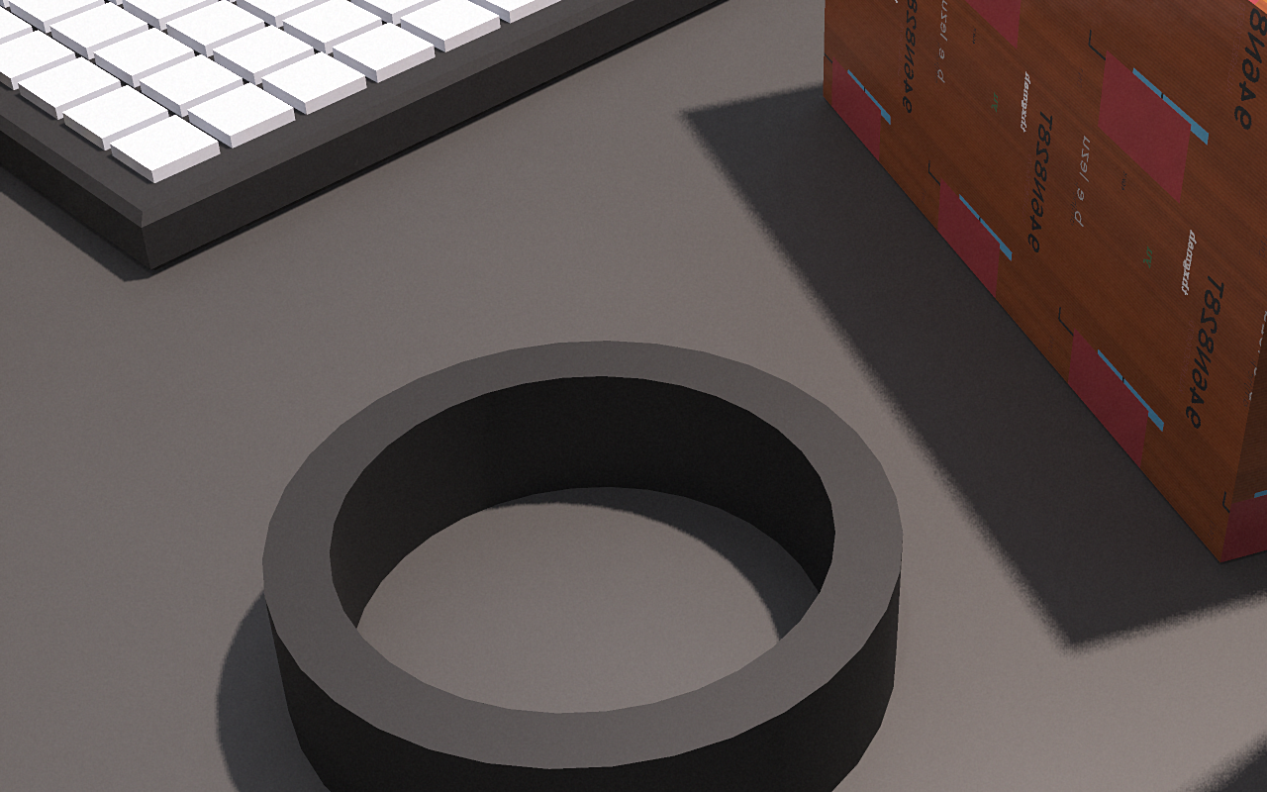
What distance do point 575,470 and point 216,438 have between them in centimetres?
6.8

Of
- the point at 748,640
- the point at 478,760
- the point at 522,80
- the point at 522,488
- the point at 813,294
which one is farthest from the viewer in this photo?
the point at 522,80

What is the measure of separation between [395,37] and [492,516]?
148mm

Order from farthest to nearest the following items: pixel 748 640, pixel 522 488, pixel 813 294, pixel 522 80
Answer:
pixel 522 80 > pixel 813 294 > pixel 522 488 > pixel 748 640

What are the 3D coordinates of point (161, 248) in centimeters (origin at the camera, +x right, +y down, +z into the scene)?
(-9.5, -3.0, 40.2)

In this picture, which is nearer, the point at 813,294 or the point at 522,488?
the point at 522,488

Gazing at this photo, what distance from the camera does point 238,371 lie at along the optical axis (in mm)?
377

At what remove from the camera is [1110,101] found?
0.325m

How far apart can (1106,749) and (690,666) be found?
0.209 feet

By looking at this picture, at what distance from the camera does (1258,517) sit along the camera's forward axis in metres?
0.320

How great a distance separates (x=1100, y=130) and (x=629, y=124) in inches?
5.52

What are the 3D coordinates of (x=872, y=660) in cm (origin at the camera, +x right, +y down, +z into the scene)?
(3.4, 3.8, 28.6)

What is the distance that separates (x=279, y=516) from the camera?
0.307m

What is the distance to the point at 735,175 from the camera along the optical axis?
0.426 m

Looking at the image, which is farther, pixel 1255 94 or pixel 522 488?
pixel 522 488

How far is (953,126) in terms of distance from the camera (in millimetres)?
386

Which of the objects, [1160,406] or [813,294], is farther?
[813,294]

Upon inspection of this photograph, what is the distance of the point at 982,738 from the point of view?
0.297m

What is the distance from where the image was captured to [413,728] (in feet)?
0.887

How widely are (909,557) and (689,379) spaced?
46 mm

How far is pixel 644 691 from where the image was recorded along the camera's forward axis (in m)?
0.307

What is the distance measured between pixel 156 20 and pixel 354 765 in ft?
0.774

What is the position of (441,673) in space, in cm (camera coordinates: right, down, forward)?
(-3.0, 4.3, 31.2)
